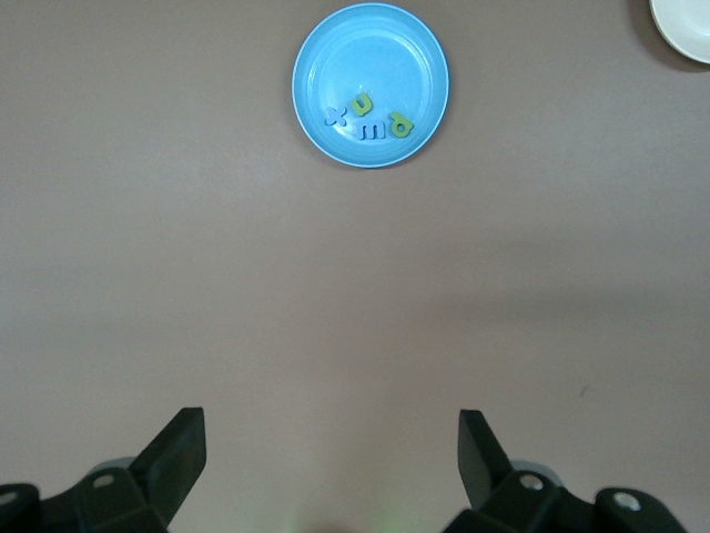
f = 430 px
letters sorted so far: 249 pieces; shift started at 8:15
From the viewpoint of this shot, is the empty cream plate seen at [689, 22] under 100 centimetres away? Answer yes or no.
Yes
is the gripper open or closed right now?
open, fingers wide apart
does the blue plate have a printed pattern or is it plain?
plain, no printed pattern
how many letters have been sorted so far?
249 pieces have been sorted so far.
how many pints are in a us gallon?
8 pints
What's the range from the camera to the blue plate seen at [372, 51], in centimeters? Leave out the unit.
55.4
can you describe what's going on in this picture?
a blue plate holding four small letter shapes, two green and two bluish, sits on a plain greyish-beige surface. part of a white dish shows in the top right corner, and two black gripper fingers reach in from the bottom.
